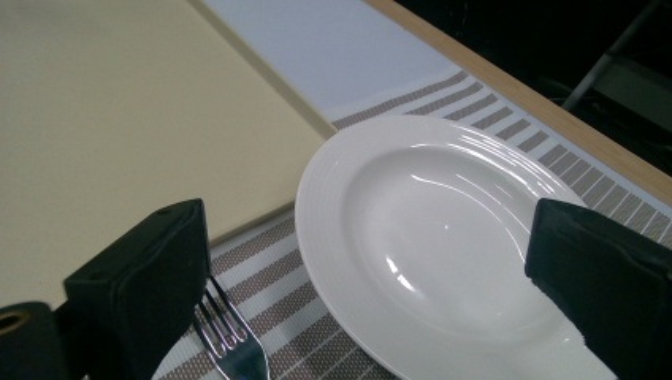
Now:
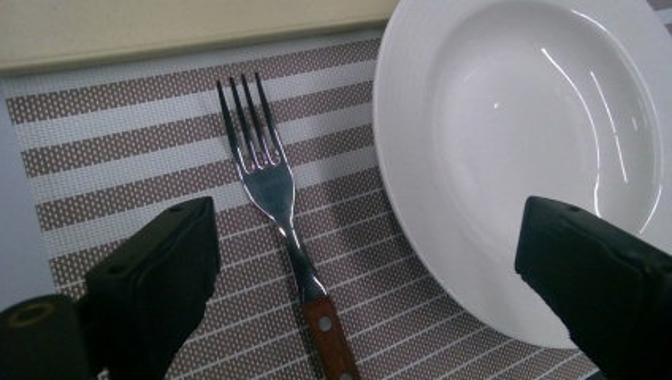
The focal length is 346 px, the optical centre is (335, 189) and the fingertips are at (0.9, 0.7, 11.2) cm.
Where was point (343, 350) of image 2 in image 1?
out of view
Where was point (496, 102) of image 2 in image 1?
[408, 222]
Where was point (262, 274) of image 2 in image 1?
out of view
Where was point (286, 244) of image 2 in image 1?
out of view
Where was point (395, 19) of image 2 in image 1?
[299, 198]
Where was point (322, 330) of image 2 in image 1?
out of view
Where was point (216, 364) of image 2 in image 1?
out of view
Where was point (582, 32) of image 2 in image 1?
[436, 155]
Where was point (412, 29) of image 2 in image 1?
[315, 200]
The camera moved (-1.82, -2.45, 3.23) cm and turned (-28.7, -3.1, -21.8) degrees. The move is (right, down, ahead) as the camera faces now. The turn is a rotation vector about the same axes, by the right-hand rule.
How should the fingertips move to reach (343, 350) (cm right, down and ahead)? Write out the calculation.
Match in image 1: out of view, so can't triangulate
Depth by eye ≈ 15.5 cm
Right of the camera = (x - centre x) * depth / focal length = (343 - 335) * 15.5 / 346 = 0.4 cm
Down from the camera = (y - centre y) * depth / focal length = (350 - 189) * 15.5 / 346 = 7.2 cm
From the fingertips = (right, down, depth) - fingertips = (0.4, 7.2, 15.5) - (0.9, 0.7, 11.2) = (-0.5, 6.5, 4.3) cm
Between the fingers? no
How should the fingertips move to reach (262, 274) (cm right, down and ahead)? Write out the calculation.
Match in image 1: out of view, so can't triangulate
Depth by eye ≈ 15.7 cm
Right of the camera = (x - centre x) * depth / focal length = (262 - 335) * 15.7 / 346 = -3.3 cm
Down from the camera = (y - centre y) * depth / focal length = (274 - 189) * 15.7 / 346 = 3.9 cm
From the fingertips = (right, down, depth) - fingertips = (-3.3, 3.9, 15.7) - (0.9, 0.7, 11.2) = (-4.2, 3.2, 4.5) cm
Between the fingers? no
